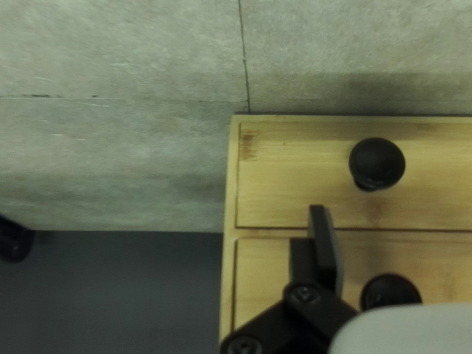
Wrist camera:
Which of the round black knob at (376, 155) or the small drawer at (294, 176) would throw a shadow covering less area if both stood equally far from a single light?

the round black knob

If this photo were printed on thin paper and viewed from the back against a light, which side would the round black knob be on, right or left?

left

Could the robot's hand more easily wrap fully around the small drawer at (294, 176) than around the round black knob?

no

